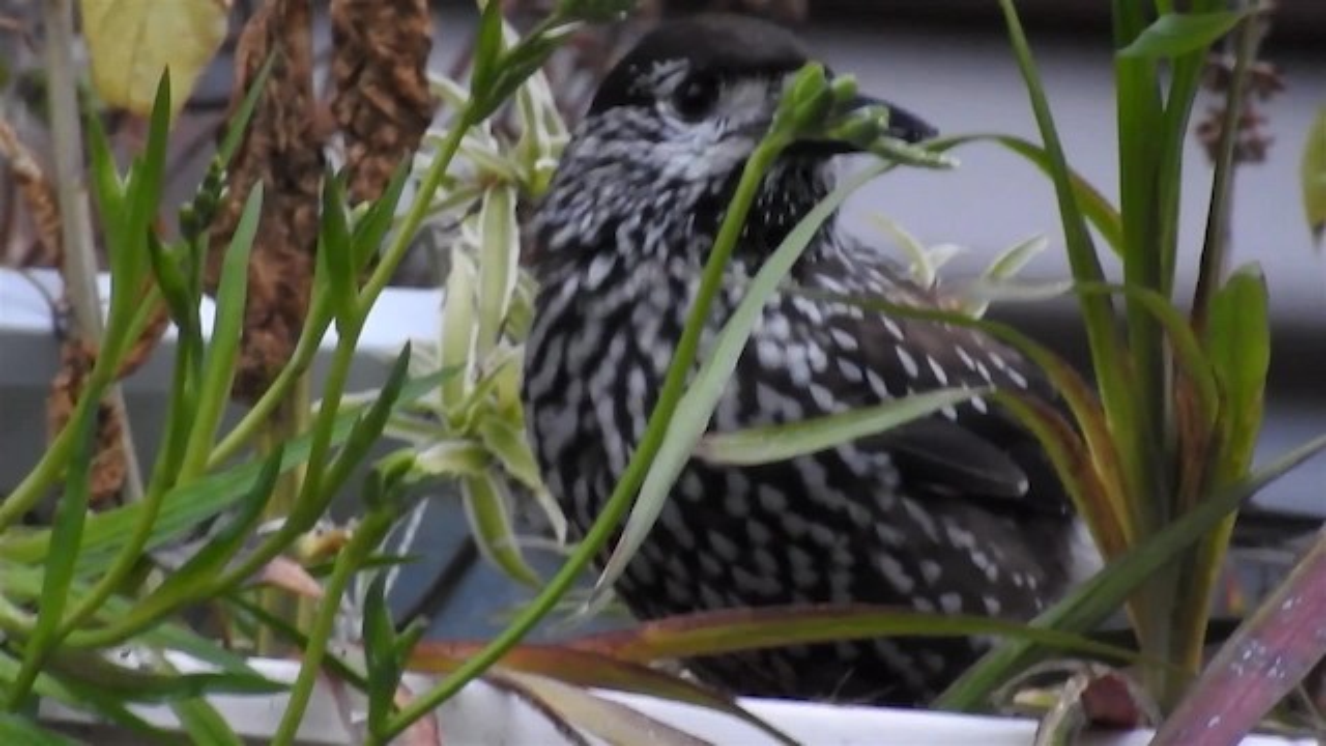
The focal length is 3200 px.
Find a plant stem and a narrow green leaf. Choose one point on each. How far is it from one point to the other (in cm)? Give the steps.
Plant stem: pixel (342, 369), depth ≈ 73.9 cm
Narrow green leaf: pixel (815, 628), depth ≈ 82.6 cm
Difference in the image plane ≈ 13.2 cm
Depth difference = 82.6 − 73.9 = 8.7 cm
Straight-line distance = √(difference in the image plane² + depth difference²) = √(13.2² + 8.7²) = 15.8 cm
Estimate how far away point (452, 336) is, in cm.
117.0
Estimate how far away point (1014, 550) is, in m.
1.16
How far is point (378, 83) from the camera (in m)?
1.00
